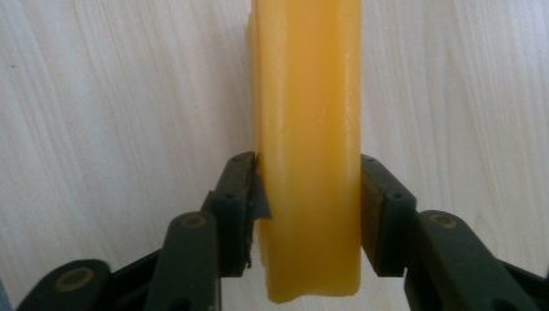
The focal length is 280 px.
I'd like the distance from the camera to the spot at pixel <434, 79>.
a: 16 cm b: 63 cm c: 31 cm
a
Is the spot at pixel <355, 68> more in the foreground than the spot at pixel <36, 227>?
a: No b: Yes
b
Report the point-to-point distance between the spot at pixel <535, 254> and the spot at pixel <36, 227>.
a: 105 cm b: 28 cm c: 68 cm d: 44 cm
b
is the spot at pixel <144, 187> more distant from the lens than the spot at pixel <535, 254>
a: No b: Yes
a
